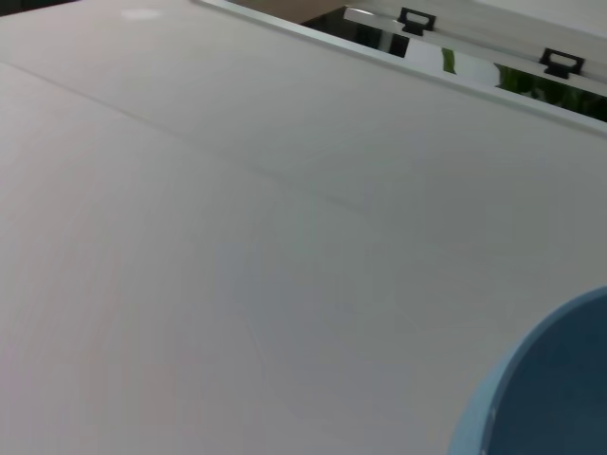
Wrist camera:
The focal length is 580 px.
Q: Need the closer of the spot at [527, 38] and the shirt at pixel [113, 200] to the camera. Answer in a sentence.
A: I don't see any shirt in this image.
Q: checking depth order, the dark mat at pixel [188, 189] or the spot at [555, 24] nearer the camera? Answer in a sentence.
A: I'd need a view that shows the dark mat, and this one doesn't.
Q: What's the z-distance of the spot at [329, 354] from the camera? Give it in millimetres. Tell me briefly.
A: Roughly 525 mm.
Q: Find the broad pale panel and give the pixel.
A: [237, 238]
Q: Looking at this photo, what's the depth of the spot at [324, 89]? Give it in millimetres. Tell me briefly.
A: Depth: 1010 mm.
